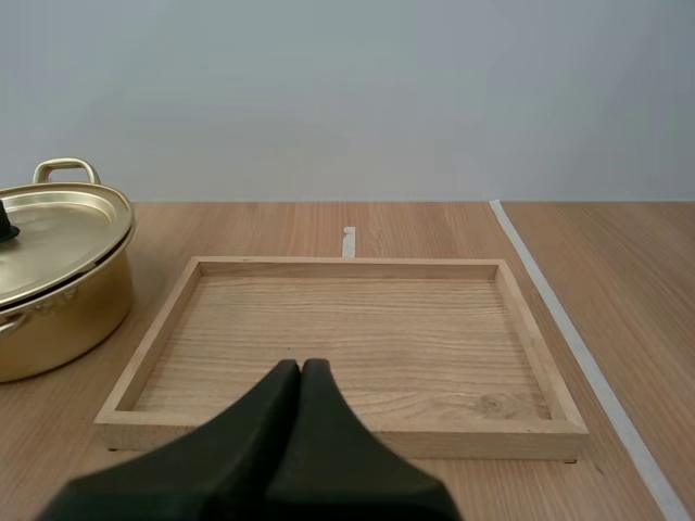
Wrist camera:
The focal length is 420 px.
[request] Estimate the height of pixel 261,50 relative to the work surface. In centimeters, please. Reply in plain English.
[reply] It's 15.8 cm up.
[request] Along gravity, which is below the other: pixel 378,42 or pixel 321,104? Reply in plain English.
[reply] Pixel 321,104 is lower.
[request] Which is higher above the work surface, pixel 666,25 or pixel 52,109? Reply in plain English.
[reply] Pixel 666,25 is higher.
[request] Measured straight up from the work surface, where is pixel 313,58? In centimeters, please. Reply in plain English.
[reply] It's 15.0 cm up.
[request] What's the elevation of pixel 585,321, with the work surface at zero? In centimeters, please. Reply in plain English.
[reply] It's 0.0 cm up.
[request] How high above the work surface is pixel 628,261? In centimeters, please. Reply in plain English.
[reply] It's 0.0 cm up.
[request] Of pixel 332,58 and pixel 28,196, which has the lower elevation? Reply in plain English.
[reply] It's pixel 28,196.
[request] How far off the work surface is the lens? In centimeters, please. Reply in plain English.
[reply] The camera is at 21.8 cm.
